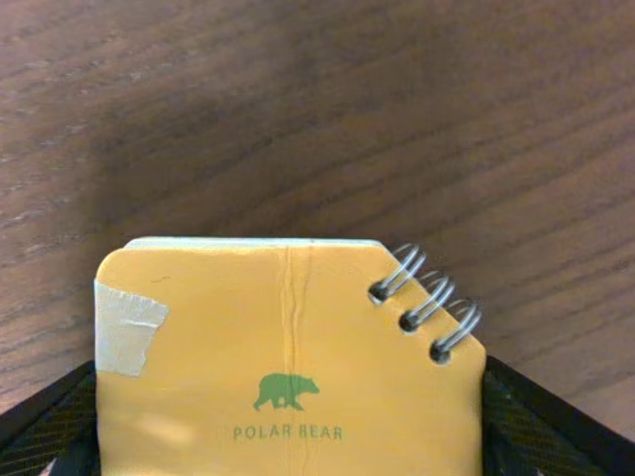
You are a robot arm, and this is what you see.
What depth would a depth sensor at the camera report for pixel (x=418, y=357)?
0.085 metres
quick check: pixel (x=459, y=181) or pixel (x=169, y=246) closer to cam?
pixel (x=169, y=246)
Estimate the camera's range to pixel (x=3, y=160).
0.097 metres
how far away is pixel (x=459, y=181) from pixel (x=167, y=148)
0.071 metres
How far is pixel (x=169, y=213) from me, looking through this camera?
0.100 metres
